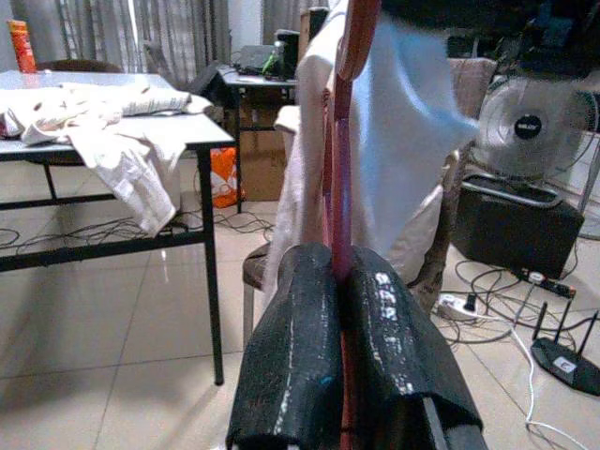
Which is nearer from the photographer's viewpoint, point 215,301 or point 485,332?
point 215,301

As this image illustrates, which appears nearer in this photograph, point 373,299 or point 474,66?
point 373,299

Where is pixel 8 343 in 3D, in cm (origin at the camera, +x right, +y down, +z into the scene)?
(-84.8, 34.1, 107.8)

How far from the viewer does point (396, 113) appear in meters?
0.172

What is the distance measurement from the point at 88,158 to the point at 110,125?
0.150m

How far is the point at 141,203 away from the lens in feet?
2.265

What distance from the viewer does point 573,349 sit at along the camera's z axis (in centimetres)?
120.7

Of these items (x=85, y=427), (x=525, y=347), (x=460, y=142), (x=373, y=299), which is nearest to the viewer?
(x=373, y=299)

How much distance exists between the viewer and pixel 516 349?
1196 mm

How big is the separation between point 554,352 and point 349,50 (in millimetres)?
1365

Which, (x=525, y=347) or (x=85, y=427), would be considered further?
(x=525, y=347)

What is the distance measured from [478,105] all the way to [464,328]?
2.372ft

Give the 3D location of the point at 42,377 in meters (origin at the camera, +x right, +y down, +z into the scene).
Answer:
(-0.696, 0.405, 0.998)

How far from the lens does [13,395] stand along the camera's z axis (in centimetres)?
94.4

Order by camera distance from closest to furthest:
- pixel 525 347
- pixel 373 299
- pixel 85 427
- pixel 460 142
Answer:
pixel 373 299
pixel 460 142
pixel 85 427
pixel 525 347

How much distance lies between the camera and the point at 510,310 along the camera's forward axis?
1.338 meters

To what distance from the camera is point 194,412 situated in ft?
3.114

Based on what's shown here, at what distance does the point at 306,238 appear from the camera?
16.4 cm

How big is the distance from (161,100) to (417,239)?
0.670 metres

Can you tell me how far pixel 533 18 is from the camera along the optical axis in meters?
0.151

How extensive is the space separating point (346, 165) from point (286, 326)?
41 mm

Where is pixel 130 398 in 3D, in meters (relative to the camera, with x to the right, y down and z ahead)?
(-0.448, 0.448, 0.967)
